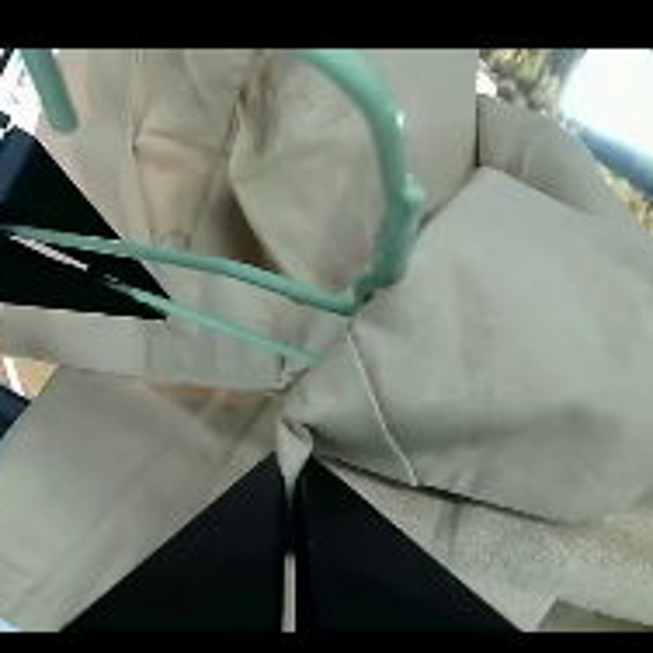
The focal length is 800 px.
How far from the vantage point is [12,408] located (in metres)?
0.500

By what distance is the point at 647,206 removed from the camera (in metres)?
0.449

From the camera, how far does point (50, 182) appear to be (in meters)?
0.252

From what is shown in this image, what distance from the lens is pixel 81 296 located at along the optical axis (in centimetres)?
27.8

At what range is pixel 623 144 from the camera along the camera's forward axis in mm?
453

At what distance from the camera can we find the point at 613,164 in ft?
1.488
